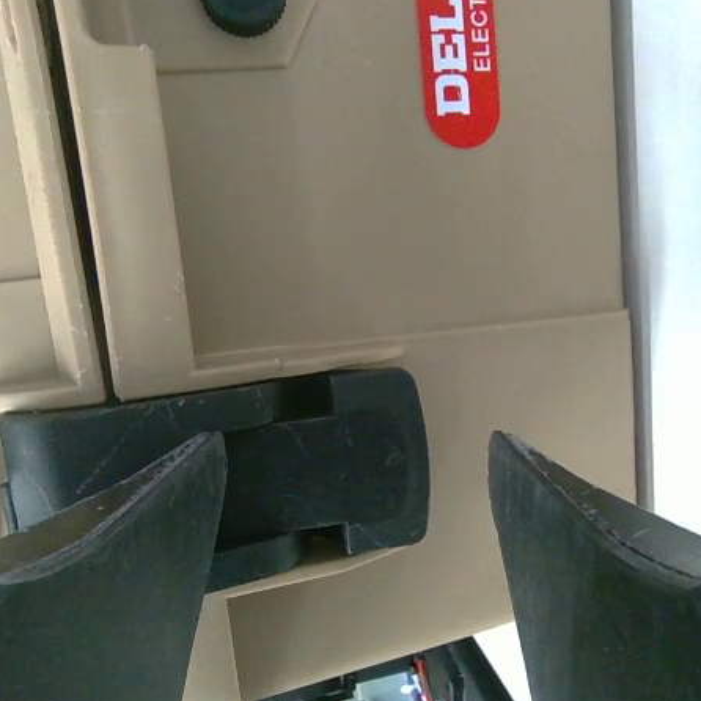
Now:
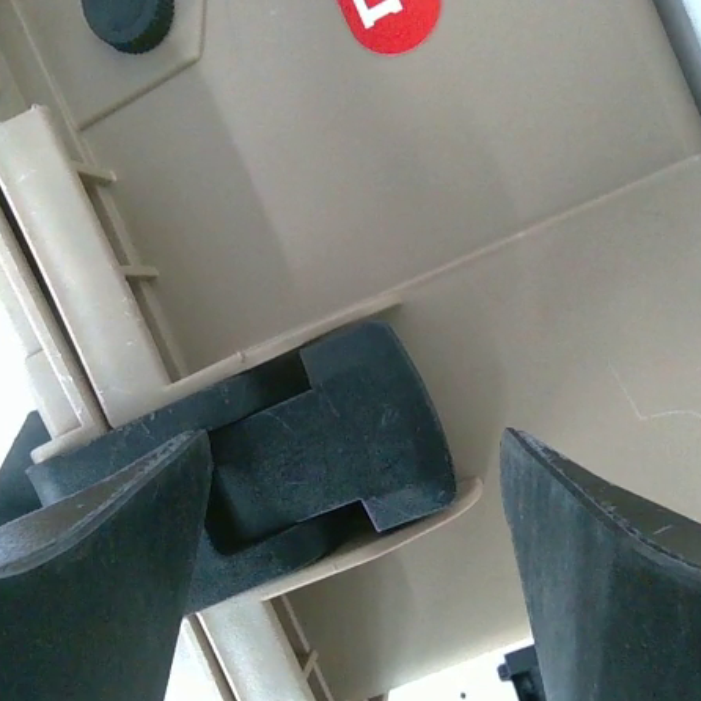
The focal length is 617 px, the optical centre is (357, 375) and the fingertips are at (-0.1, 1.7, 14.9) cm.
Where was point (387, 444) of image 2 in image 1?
[385, 480]
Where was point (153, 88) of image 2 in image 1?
[233, 71]
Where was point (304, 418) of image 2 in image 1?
[318, 440]
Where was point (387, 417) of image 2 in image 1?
[393, 457]
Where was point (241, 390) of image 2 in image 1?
[269, 397]
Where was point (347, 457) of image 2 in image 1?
[346, 483]
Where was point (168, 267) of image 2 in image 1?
[200, 248]
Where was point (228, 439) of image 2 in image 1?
[240, 442]
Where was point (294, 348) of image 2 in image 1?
[324, 371]
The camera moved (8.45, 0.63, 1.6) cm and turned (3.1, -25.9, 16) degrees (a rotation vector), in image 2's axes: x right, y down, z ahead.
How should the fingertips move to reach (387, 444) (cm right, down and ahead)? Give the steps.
Match in image 1: (385, 480)
Lens distortion: small
With the camera's turn undone = (385, 480) rotated by (-3.1, 25.9, -16) degrees = (730, 476)
Disparity in x = 730 - 387 = 343 px
Pixels from centre = 730 - 357 = 373 px
Depth = (focal length * move right - pixels from centre * move ahead) / disparity = (617 * 8.45 - 373 * 1.6) / 343 = (5213.65 - 596.8) / 343 = 4616.85 / 343 = 13.5 cm
Right of the camera = (x - centre x) * depth / focal length = (387 - 357) * 13.5 / 617 = 0.7 cm
Down from the camera = (y - centre y) * depth / focal length = (444 - 375) * 13.5 / 617 = 1.5 cm
From the fingertips = (right, down, depth) - fingertips = (0.7, 1.5, 13.5) - (-0.1, 1.7, 14.9) = (0.8, -0.2, -1.4) cm
Is that point where the fingertips would close? maybe
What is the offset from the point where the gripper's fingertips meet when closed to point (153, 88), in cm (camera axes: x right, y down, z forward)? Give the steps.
Match in image 1: (233, 71)
Lens distortion: small
With the camera's turn undone = (233, 71) rotated by (-3.1, 25.9, -16) degrees = (440, 121)
Disparity in x = 440 - 153 = 287 px
Pixels from centre = 440 - 357 = 83 px
Depth = (focal length * move right - pixels from centre * move ahead) / disparity = (617 * 8.45 - 83 * 1.6) / 287 = (5213.65 - 132.8) / 287 = 5080.85 / 287 = 17.7 cm
Right of the camera = (x - centre x) * depth / focal length = (153 - 357) * 17.7 / 617 = -5.9 cm
Down from the camera = (y - centre y) * depth / focal length = (88 - 375) * 17.7 / 617 = -8.2 cm
From the fingertips = (right, down, depth) - fingertips = (-5.9, -8.2, 17.7) - (-0.1, 1.7, 14.9) = (-5.8, -9.9, 2.8) cm
Is that point where the fingertips would close? no
